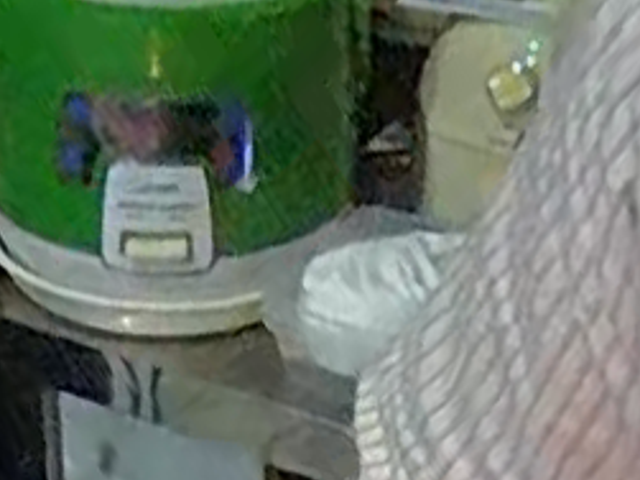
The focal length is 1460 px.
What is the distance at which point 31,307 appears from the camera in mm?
1038

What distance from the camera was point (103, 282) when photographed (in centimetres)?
99.0

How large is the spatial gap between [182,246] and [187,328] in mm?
75

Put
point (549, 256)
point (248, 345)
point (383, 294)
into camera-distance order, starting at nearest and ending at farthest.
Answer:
point (549, 256)
point (383, 294)
point (248, 345)

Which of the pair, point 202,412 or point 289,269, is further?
point 202,412

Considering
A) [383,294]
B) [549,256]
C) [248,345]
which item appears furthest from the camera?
[248,345]

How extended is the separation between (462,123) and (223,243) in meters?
0.214

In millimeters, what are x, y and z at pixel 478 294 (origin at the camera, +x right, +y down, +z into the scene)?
(41, 14, 379)

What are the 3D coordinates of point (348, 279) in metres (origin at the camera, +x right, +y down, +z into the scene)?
(0.019, 0.027, 0.990)

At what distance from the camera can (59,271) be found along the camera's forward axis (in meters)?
0.983

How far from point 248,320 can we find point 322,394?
0.128m

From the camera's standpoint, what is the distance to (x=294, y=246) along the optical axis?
3.410ft

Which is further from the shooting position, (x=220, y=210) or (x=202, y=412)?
(x=202, y=412)

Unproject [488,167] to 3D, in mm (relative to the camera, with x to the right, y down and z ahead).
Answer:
(125, -54, 1095)

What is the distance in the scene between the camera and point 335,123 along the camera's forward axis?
1.090 m

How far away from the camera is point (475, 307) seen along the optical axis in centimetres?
38.1

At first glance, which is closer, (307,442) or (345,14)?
(307,442)

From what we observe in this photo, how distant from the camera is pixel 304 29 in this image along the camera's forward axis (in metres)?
1.043

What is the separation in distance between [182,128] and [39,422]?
10.83 inches

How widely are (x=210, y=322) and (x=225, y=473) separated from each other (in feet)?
0.545

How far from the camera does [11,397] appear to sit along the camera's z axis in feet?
3.477

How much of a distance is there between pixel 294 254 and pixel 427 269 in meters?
0.095

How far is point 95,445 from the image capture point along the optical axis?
112.1 centimetres
